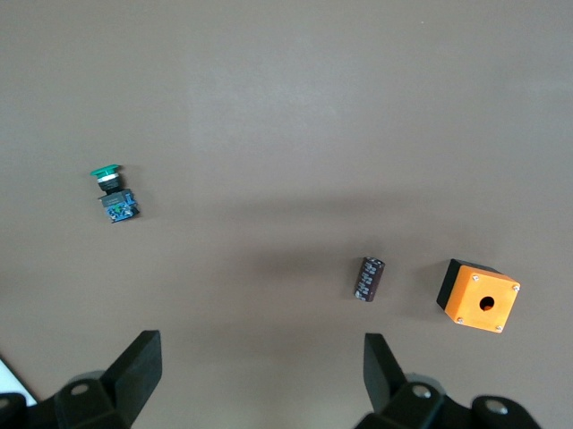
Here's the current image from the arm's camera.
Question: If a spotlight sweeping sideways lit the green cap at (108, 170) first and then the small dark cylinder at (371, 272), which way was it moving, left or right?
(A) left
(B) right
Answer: B

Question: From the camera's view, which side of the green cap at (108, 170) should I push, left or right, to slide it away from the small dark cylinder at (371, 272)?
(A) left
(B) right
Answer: B

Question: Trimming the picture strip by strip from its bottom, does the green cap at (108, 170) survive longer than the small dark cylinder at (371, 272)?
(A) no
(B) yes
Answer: B

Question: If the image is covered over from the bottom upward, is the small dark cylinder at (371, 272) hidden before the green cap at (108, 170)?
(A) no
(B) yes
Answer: B

